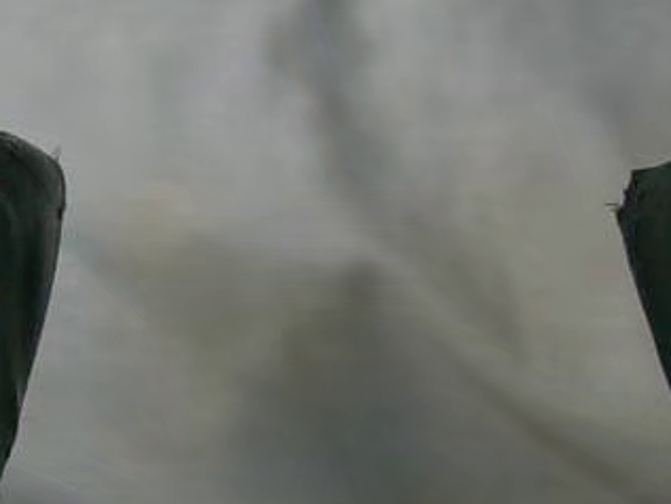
the point at (261,447) depth estimate ... 13 cm
depth to the point at (142,147) ... 14 cm
camera range to the point at (407,87) ... 14 cm
the point at (89,62) depth (from camera) ... 16 cm
